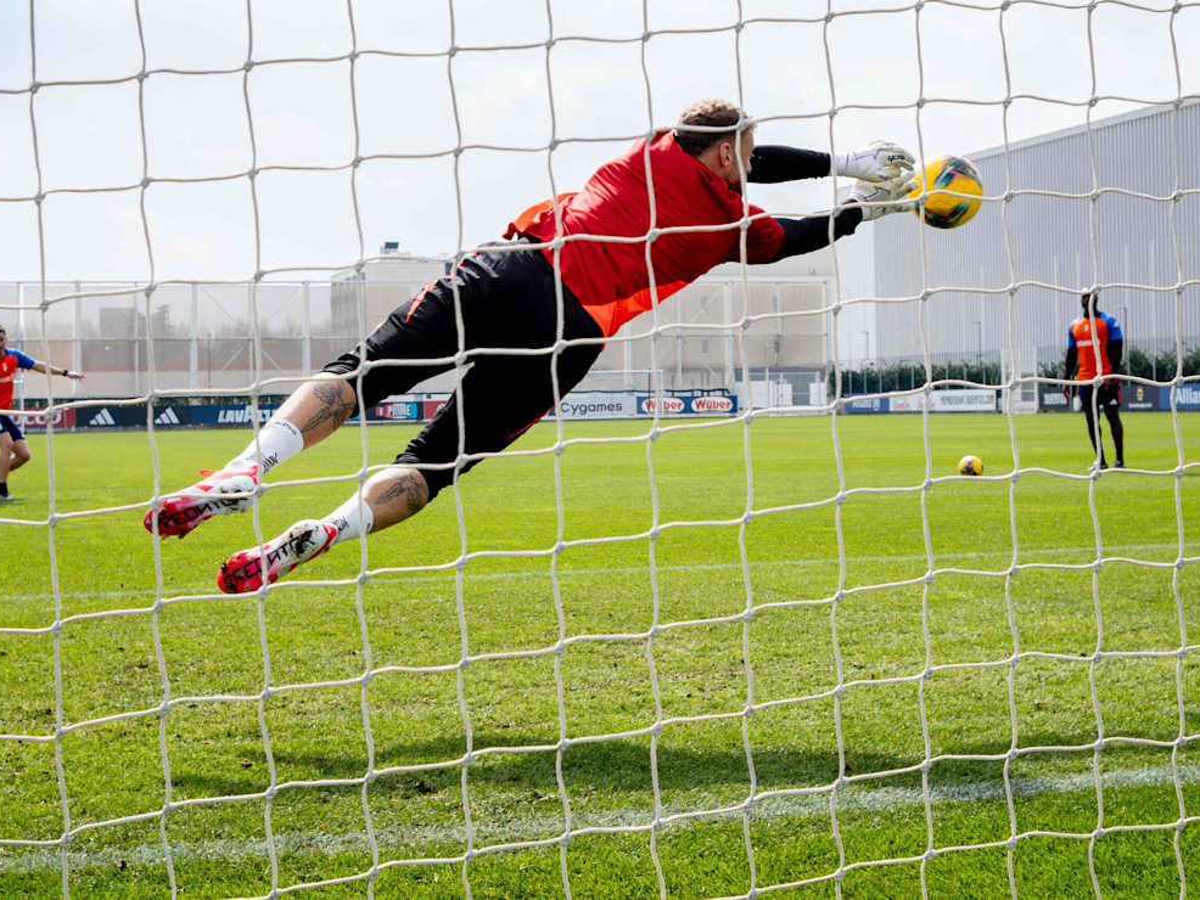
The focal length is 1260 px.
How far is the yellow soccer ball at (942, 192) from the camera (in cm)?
374.8
